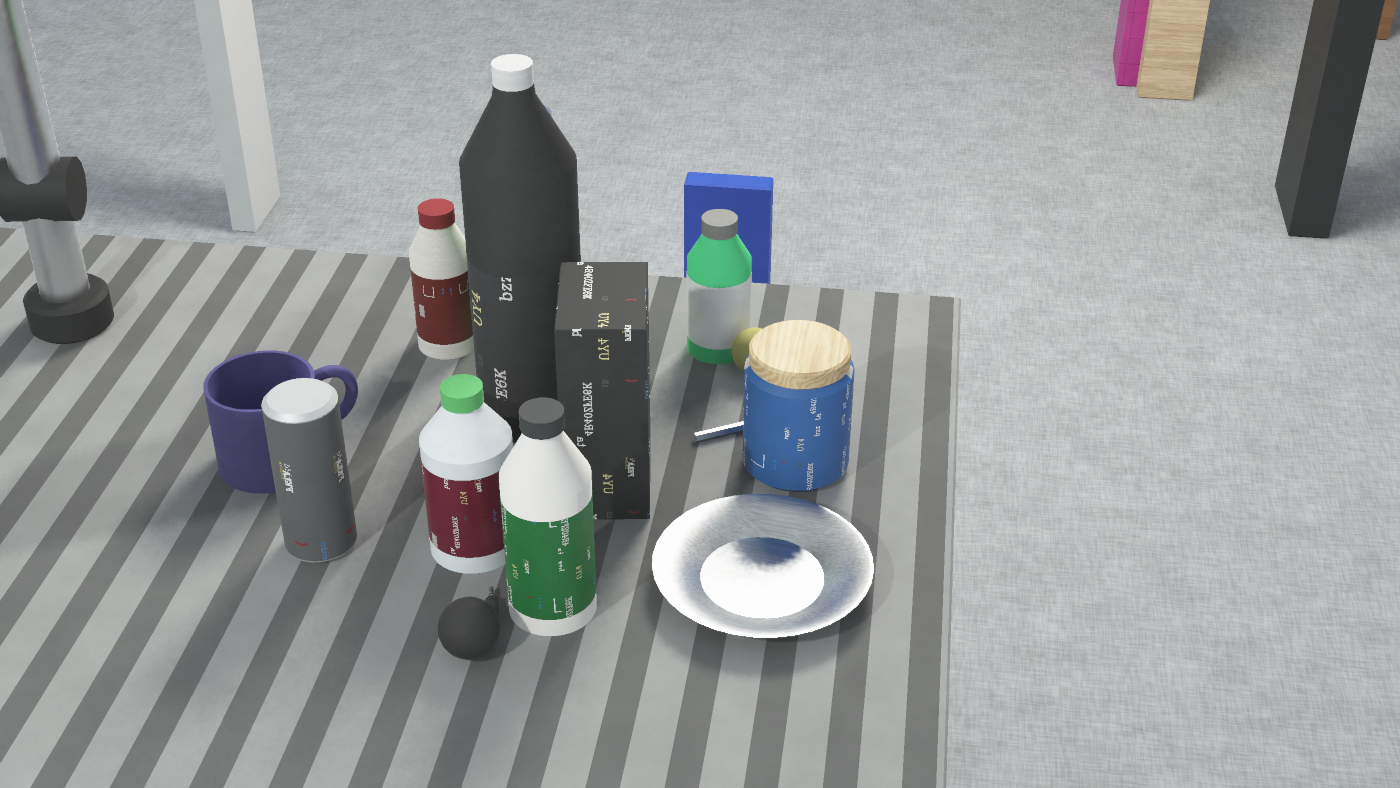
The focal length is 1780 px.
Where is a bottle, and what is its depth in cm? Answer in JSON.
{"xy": [517, 238], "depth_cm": 132.7}
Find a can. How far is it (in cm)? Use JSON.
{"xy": [310, 469], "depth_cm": 126.0}
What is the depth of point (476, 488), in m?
1.261
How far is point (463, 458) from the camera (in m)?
1.247
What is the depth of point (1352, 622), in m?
2.299
